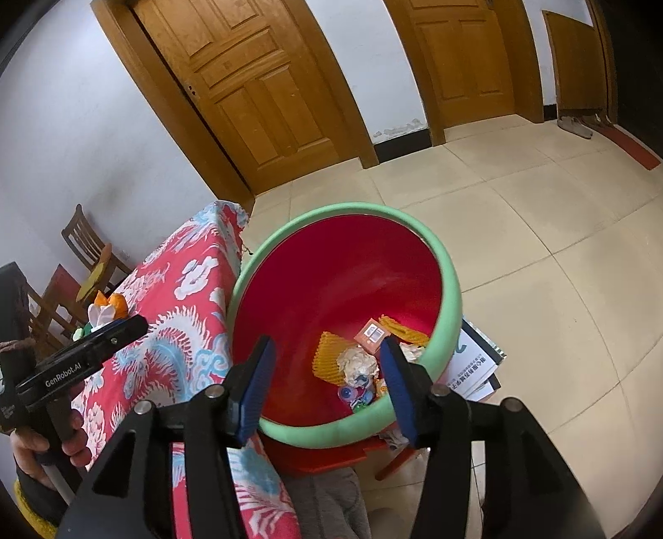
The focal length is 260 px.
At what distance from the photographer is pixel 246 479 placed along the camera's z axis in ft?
0.368

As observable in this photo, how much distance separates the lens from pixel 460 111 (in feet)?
4.344

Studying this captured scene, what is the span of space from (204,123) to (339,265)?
5.395 feet

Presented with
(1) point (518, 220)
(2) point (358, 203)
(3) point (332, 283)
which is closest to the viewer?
(2) point (358, 203)

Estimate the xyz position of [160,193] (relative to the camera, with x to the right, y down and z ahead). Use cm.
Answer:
(-112.3, -50.7, 137.5)

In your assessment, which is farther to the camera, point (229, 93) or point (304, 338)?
point (229, 93)

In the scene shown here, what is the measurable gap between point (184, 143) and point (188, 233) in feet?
3.876

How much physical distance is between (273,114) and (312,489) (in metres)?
1.693

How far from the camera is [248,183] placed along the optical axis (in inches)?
67.15

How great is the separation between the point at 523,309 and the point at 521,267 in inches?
6.13

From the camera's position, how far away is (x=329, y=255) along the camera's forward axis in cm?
33.3

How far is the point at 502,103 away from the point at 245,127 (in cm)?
179.9

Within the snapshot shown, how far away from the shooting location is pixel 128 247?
5.268 feet

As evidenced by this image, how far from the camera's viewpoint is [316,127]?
1.432m

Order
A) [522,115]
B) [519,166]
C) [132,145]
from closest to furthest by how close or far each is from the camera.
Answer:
[519,166] → [132,145] → [522,115]

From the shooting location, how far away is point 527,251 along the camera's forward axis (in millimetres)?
695

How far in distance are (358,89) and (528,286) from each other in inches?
46.36

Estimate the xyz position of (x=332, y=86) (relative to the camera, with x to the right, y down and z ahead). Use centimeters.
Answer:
(0.7, -93.0, 106.7)

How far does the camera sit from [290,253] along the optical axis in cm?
32.1

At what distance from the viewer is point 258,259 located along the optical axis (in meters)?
0.306

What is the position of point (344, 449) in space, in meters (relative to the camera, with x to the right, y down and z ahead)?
(0.016, 0.219, 0.259)

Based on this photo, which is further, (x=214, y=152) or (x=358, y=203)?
(x=214, y=152)

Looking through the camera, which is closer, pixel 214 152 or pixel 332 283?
pixel 332 283
